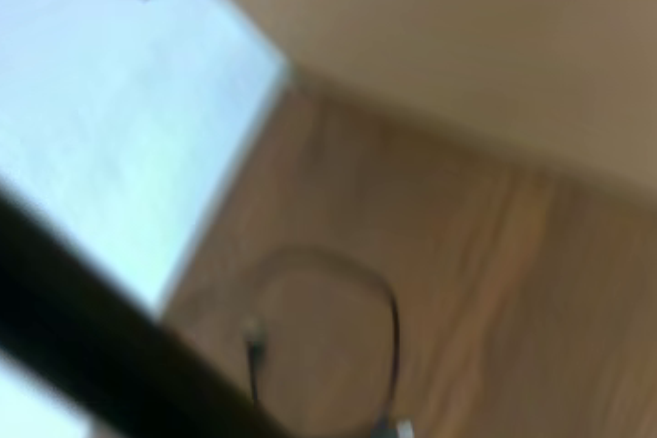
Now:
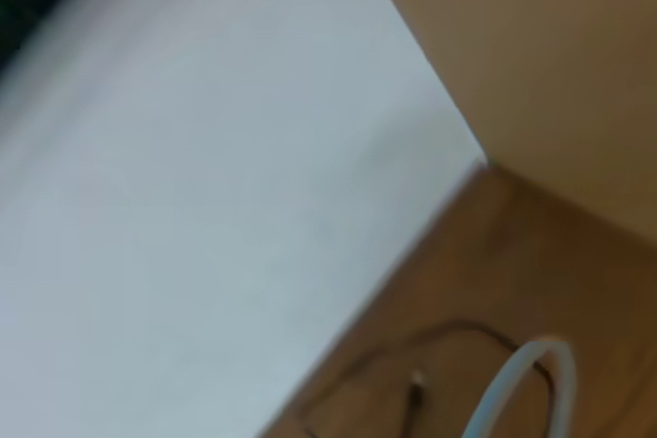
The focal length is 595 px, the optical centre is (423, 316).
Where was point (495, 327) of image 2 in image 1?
[325, 246]
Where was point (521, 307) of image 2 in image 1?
[346, 227]
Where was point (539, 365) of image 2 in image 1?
[372, 285]
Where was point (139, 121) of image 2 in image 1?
out of view
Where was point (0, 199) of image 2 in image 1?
out of view
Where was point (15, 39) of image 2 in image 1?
out of view
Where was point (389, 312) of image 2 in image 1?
[214, 258]
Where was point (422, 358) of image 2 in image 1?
[255, 300]
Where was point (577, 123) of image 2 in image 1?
[352, 13]
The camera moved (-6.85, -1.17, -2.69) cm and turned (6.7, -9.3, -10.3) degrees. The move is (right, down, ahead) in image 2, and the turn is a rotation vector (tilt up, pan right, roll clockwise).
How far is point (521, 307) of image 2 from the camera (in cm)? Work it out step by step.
Match in image 1: (346, 227)
Lens distortion: small
Corrected for the turn = (346, 227) rotated by (-6.7, 9.3, 10.3) degrees = (454, 294)
Disparity in x = 454 - 521 = -67 px
Pixels from centre = 454 - 423 = 31 px
Depth = (focal length * move right - pixels from centre * move ahead) / disparity = (595 * (-6.85) - 31 * (-2.69)) / (-67) = (-4075.75 - (-83.39)) / (-67) = -3992.36 / (-67) = 59.6 cm
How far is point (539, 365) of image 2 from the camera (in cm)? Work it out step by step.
Match in image 1: (372, 285)
Lens distortion: small
Corrected for the turn = (372, 285) rotated by (-6.7, 9.3, 10.3) degrees = (468, 355)
Disparity in x = 468 - 539 = -71 px
Pixels from centre = 468 - 423 = 45 px
Depth = (focal length * move right - pixels from centre * move ahead) / disparity = (595 * (-6.85) - 45 * (-2.69)) / (-71) = (-4075.75 - (-121.05)) / (-71) = -3954.7 / (-71) = 55.7 cm
